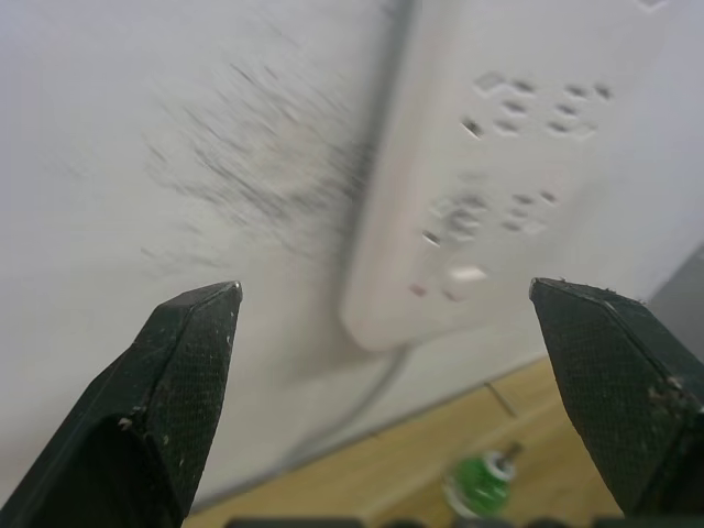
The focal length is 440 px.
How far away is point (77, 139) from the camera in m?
0.109

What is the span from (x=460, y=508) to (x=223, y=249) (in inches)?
11.79

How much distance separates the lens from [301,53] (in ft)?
0.406

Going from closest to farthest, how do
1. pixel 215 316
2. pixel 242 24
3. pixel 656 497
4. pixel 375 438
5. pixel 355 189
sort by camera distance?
pixel 656 497 → pixel 215 316 → pixel 242 24 → pixel 355 189 → pixel 375 438

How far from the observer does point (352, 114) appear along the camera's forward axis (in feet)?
0.475

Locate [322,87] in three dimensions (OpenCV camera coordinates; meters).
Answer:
(-0.009, -0.053, 0.134)

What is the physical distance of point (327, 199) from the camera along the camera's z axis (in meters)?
0.160

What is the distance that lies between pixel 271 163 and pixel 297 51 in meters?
0.035

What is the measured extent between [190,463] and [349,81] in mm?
114

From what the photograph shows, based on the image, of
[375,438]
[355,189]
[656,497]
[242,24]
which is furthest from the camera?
[375,438]

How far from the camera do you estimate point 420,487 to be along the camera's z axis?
34.2 centimetres

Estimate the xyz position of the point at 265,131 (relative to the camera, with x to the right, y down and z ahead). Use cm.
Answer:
(-2.6, -4.0, 13.4)

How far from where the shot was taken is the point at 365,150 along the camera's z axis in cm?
15.5

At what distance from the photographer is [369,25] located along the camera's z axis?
129mm

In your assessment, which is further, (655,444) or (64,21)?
(64,21)

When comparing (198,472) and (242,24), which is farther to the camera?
(242,24)

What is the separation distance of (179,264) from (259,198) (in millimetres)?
35

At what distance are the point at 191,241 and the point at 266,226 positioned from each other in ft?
0.085

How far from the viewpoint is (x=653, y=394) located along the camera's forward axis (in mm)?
64

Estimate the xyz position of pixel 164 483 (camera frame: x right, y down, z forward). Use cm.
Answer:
(-2.8, 3.3, 6.5)

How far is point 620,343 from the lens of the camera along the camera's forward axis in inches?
2.83

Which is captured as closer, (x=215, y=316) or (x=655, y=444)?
(x=655, y=444)

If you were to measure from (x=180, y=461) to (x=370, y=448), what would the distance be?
0.307 meters
